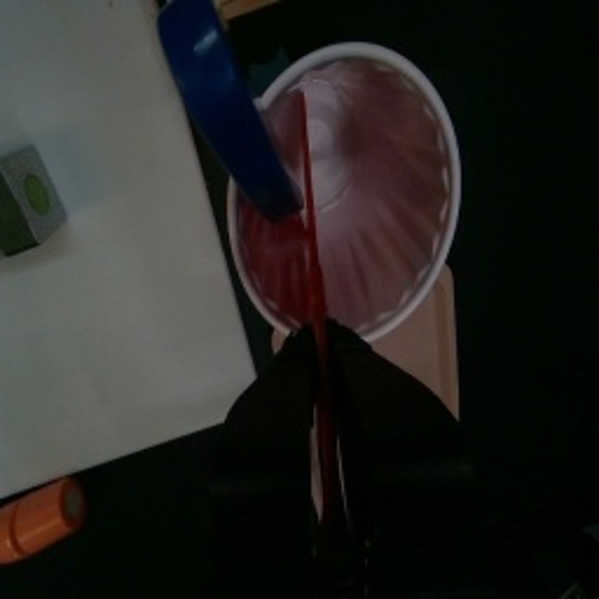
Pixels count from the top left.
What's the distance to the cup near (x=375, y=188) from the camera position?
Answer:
9.3 in
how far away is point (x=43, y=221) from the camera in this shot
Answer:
9.2 in
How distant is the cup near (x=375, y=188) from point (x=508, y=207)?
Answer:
5.4 in
